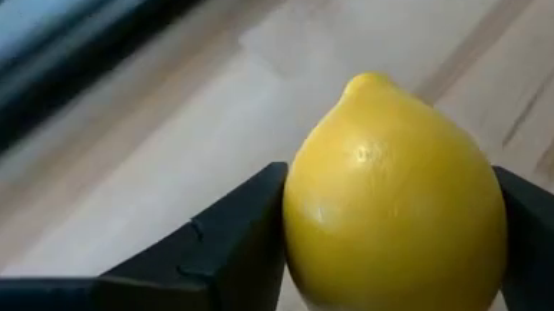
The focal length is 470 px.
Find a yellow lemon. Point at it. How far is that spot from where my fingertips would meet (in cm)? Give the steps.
Where the fingertips would meet: pixel (388, 196), depth: about 11.0 cm
Yellow lemon: pixel (396, 222), depth: about 7.8 cm
Forward = object depth - fingertip depth = 7.8 - 11.0 = -3.2 cm
Right of the fingertips: about -0.1 cm
Down from the fingertips: about -0.1 cm
Total distance = sqrt(forward^2 + right^2 + down^2) = sqrt((-3.2)^2 + (-0.1)^2 + (-0.1)^2) = 3.2 cm
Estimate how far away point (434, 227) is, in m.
0.078
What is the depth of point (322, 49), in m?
0.172
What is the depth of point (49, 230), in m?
0.148
